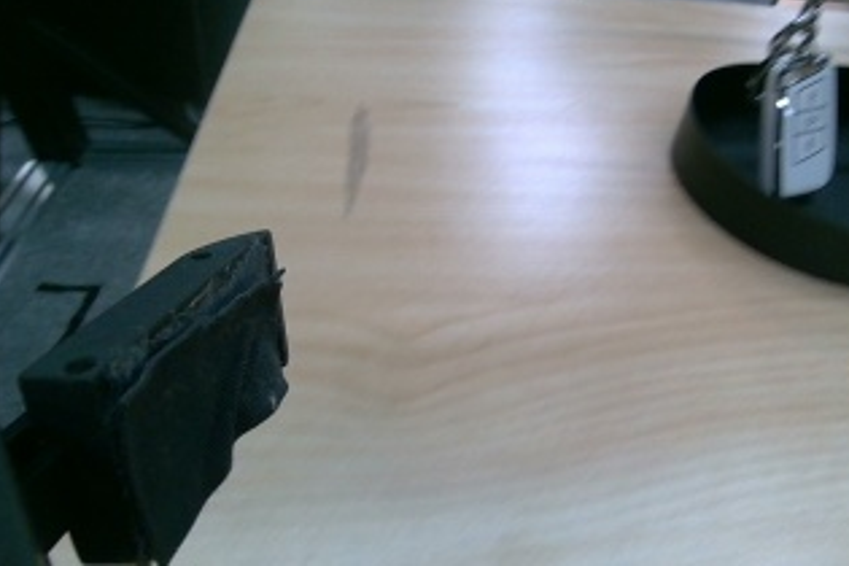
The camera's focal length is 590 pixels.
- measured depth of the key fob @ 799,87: 27.6 centimetres
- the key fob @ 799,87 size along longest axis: 6.8 centimetres
